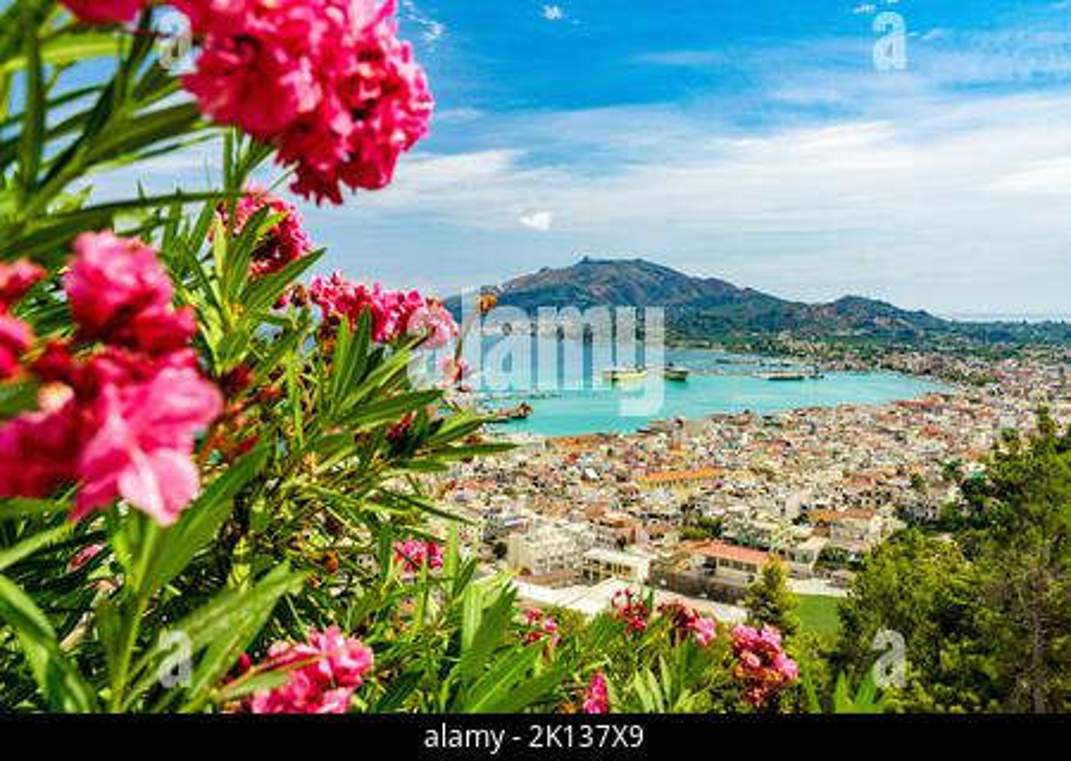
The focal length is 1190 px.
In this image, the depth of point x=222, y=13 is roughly 881 millimeters.
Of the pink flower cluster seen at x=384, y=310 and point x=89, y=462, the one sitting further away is the pink flower cluster seen at x=384, y=310.
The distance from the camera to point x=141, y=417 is 867 millimeters.
